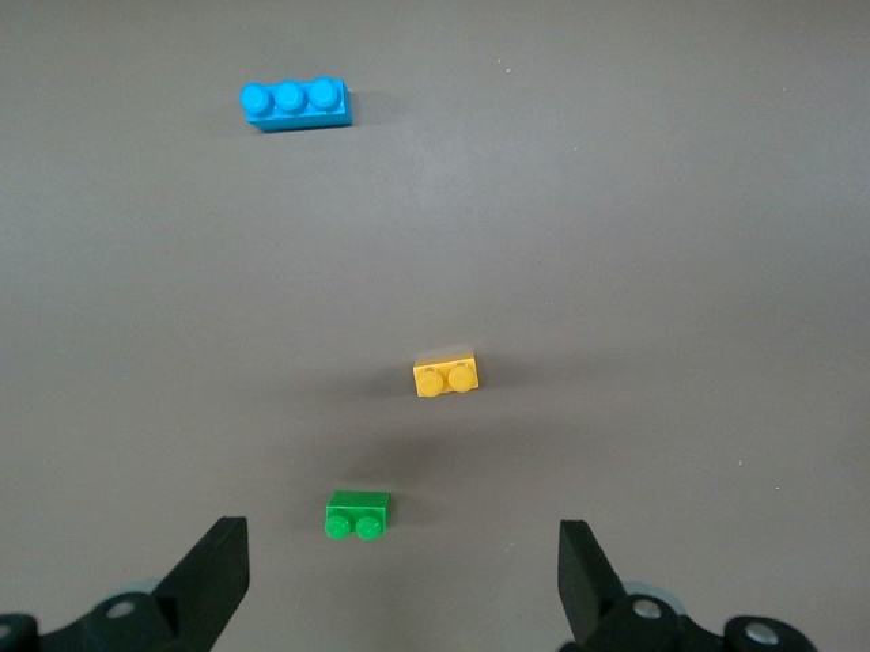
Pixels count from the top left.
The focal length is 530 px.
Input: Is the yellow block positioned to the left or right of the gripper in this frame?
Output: Right, that's it.
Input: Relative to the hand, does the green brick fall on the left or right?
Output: Going by the photo, left.
